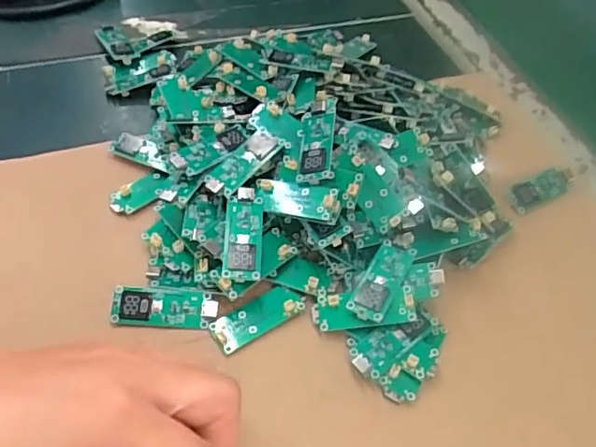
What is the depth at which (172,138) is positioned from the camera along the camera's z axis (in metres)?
0.347

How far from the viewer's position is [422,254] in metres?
0.303

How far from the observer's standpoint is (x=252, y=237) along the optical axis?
0.963ft

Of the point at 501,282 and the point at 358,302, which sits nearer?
the point at 358,302

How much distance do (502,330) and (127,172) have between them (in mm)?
239

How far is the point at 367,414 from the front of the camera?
0.267 meters

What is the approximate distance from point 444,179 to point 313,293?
98mm

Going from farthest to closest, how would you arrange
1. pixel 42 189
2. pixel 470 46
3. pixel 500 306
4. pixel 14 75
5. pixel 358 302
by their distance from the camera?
pixel 470 46 > pixel 14 75 > pixel 42 189 > pixel 500 306 > pixel 358 302

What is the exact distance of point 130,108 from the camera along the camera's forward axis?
38.7 cm

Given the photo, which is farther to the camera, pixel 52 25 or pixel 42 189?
pixel 52 25

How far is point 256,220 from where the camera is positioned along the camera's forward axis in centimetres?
29.9

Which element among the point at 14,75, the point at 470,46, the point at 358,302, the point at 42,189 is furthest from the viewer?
the point at 470,46

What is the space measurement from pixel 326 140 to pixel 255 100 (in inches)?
2.31

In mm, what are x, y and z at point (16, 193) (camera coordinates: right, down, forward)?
(-172, -19, 347)

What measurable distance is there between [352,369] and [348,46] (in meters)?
0.272

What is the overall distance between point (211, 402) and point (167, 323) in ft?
0.254

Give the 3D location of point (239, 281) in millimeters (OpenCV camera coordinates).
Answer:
(-29, 29, 284)

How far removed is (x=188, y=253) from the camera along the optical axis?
30.4cm

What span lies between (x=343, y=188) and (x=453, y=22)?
0.885ft

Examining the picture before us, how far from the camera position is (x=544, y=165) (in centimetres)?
38.0

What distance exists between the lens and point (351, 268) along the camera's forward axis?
307mm

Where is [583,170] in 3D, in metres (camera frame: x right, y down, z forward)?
(0.197, -0.036, 0.392)

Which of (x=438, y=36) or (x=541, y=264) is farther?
(x=438, y=36)
